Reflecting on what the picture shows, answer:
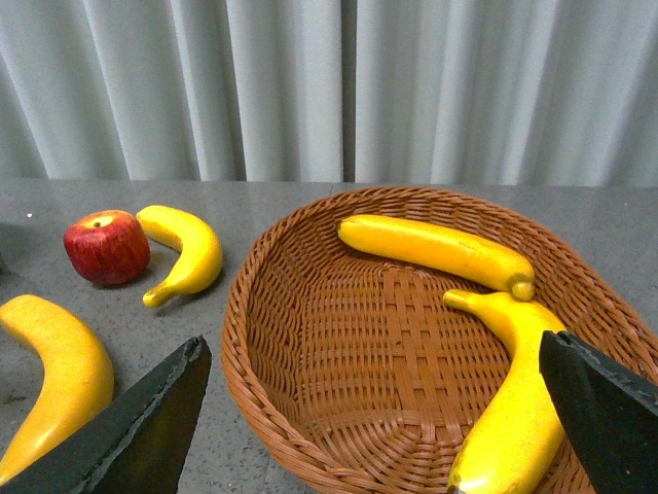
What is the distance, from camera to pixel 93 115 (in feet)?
2.104

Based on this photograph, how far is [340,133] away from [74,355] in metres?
0.457

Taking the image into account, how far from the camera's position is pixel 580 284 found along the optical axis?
28.6cm

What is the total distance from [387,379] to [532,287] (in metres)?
0.129

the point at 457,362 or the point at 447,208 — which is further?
the point at 447,208

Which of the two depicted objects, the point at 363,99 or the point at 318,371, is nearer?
the point at 318,371

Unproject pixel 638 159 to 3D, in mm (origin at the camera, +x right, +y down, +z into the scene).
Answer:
(459, -138, 602)

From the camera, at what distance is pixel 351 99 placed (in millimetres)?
591

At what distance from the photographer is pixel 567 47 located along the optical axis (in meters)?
0.542

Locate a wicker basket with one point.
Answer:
[258,372]

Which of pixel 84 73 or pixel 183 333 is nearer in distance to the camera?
pixel 183 333

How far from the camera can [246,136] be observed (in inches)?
24.23

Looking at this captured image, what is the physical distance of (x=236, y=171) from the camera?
0.667m

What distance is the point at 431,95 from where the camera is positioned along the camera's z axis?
0.584 meters

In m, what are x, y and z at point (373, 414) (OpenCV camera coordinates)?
(0.027, 0.100, 0.252)

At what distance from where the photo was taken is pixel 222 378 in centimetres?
29.0

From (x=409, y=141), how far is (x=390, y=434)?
0.485 metres

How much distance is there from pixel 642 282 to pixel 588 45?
1.118 feet
